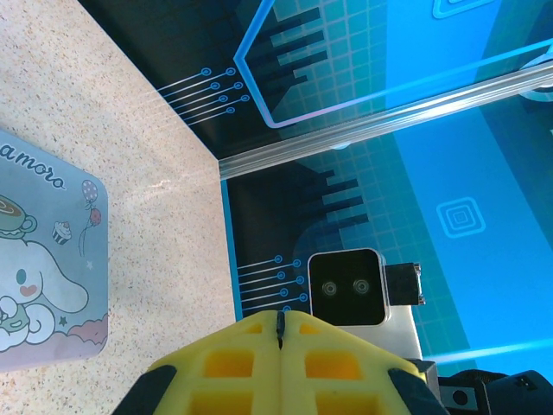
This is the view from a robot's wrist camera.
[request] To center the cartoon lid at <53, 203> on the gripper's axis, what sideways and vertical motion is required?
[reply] 145 millimeters left / 21 millimeters down.
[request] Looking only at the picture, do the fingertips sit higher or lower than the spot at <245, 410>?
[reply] Higher.
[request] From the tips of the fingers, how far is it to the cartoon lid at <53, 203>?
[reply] 189 millimeters.
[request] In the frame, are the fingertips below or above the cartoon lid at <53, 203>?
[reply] Below.
